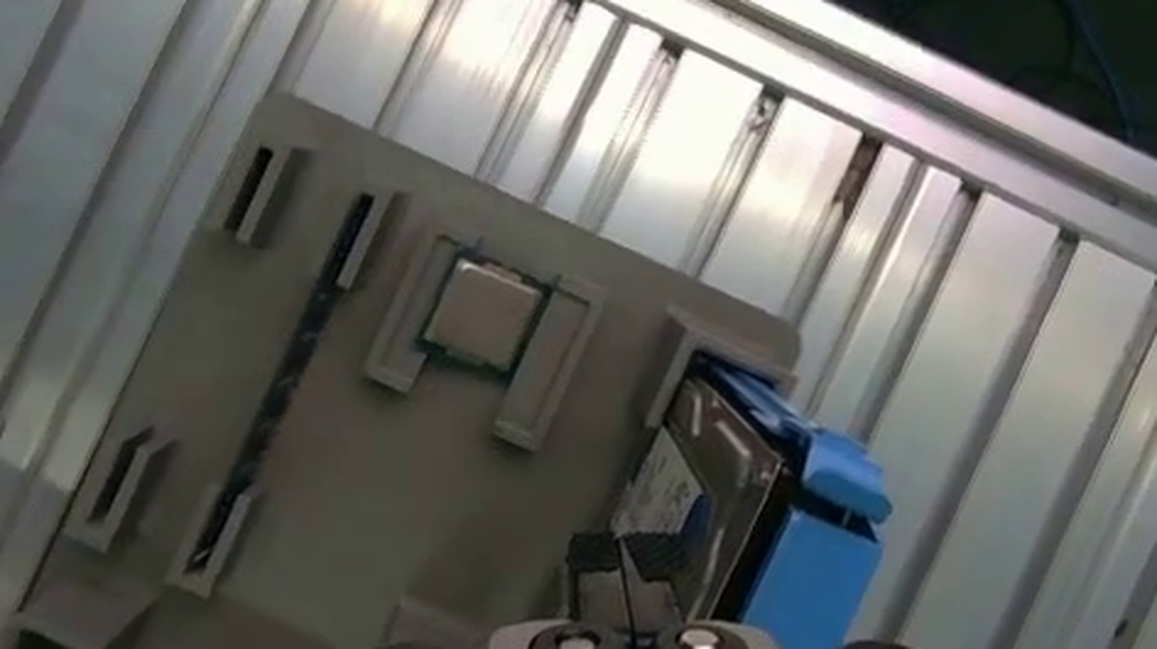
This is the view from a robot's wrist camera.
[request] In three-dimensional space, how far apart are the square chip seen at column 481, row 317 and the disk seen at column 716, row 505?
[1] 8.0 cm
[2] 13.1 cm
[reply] 2
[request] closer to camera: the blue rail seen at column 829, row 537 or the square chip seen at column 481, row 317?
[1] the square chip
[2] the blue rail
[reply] 2
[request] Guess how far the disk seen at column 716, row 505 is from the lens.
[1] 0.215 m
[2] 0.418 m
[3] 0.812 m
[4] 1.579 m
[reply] 1
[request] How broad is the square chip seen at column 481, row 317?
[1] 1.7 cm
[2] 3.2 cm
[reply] 2
